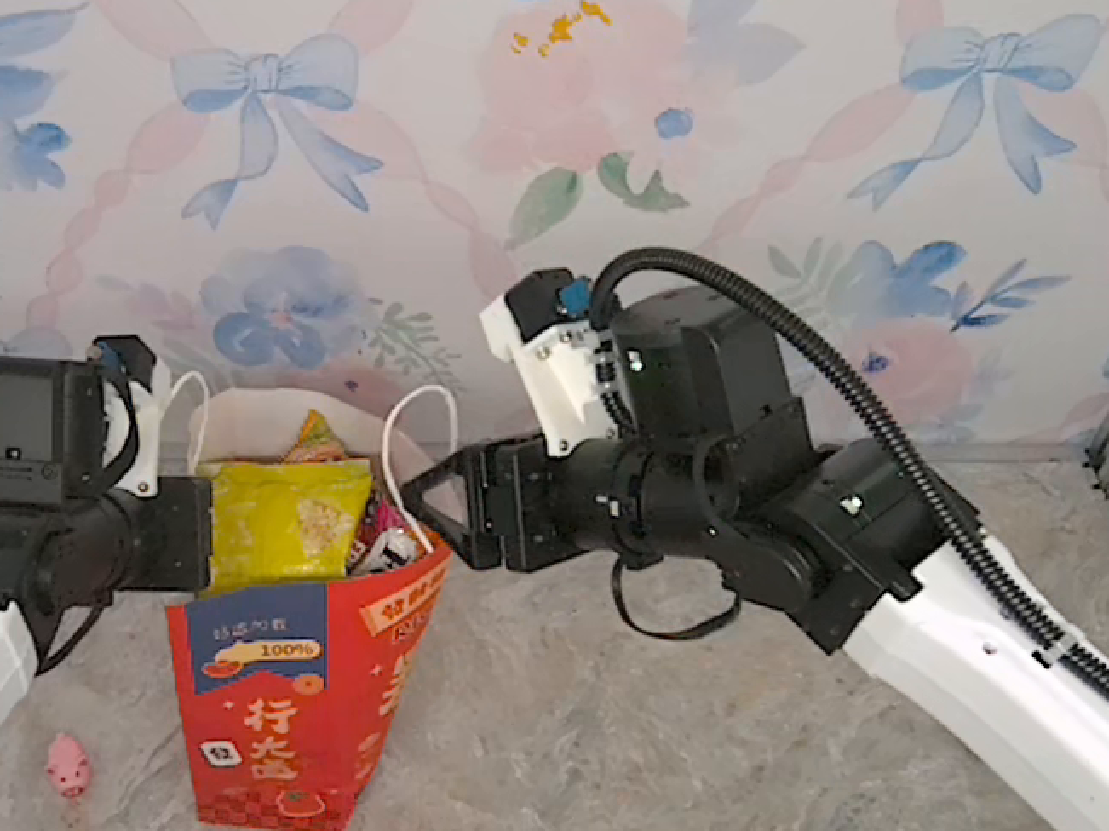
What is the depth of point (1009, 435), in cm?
126.1
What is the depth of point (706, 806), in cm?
99.6
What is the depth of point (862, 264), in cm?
111.5
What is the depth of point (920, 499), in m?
0.53
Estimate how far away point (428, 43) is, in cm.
96.2
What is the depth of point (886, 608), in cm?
51.0
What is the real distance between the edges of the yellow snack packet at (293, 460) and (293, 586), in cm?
8.8
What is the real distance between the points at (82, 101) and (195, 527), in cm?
45.6
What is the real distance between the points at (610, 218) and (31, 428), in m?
0.62
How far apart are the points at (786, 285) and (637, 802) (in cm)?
48.1
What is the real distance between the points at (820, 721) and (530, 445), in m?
0.53
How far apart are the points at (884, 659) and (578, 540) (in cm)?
17.6
